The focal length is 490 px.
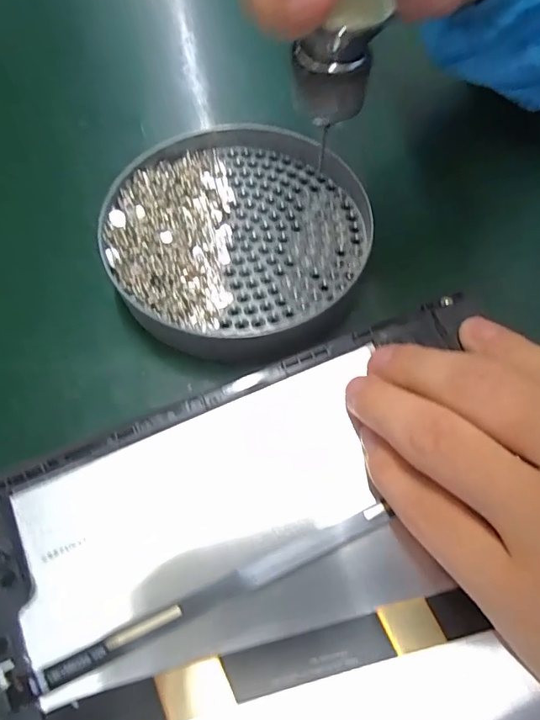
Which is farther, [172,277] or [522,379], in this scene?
[172,277]

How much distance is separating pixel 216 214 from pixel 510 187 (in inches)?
6.06

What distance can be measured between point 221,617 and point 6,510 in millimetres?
74

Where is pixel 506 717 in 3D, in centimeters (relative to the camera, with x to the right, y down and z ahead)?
(7.2, 10.9, 13.4)

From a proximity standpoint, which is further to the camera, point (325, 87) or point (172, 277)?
point (172, 277)

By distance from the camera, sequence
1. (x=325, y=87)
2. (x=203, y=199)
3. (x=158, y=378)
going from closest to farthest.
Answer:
(x=325, y=87) → (x=158, y=378) → (x=203, y=199)

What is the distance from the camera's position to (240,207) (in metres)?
0.23

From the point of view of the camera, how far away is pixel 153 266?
20.9 centimetres

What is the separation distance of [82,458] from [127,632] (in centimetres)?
5.7

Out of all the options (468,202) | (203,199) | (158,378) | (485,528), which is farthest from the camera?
(468,202)

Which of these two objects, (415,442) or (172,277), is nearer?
(415,442)

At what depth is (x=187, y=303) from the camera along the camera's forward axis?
0.20m

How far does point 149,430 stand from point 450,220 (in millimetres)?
187

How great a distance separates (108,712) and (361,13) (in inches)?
8.04

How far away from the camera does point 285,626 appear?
132mm

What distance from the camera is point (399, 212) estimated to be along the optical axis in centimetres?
25.2

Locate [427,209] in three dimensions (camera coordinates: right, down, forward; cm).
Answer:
(8.2, -7.8, 25.5)

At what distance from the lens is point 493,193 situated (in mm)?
256

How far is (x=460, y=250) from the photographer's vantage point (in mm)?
250

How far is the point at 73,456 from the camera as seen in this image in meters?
0.16

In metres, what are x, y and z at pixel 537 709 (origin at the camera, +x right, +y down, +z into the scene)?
(0.080, 0.105, 0.132)

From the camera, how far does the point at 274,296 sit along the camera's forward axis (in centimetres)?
20.8

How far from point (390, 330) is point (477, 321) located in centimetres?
3.1
